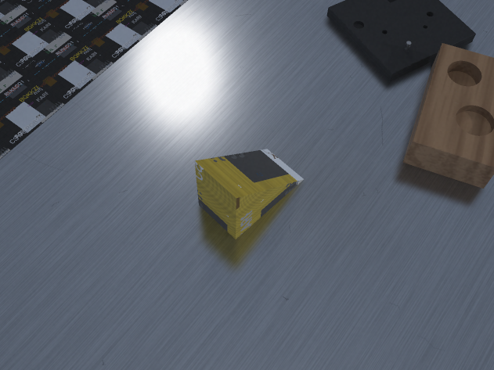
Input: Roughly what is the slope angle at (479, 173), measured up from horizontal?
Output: Approximately 90°.
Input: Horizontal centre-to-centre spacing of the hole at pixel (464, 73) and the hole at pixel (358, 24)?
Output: Approximately 11 centimetres.
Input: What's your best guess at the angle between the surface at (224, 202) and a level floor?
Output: Approximately 90°.
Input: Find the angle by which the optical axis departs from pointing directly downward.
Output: Approximately 31°.
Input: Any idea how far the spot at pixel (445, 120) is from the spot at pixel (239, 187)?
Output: Approximately 19 centimetres.
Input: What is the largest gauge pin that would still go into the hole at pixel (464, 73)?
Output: Approximately 3 centimetres.
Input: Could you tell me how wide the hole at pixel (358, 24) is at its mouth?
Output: Approximately 1 centimetre.
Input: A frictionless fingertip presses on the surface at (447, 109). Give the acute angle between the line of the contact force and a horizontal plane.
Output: Approximately 90°.
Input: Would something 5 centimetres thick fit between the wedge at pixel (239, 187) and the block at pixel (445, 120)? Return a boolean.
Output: True
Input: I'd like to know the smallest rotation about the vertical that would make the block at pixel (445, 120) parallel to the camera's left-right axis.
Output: Approximately 68°.
